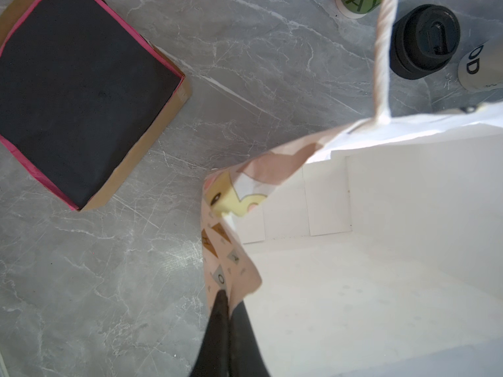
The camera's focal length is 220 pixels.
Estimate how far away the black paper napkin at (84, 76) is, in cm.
26.4
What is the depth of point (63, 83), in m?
0.276
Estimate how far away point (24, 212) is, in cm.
31.9
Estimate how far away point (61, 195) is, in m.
0.266
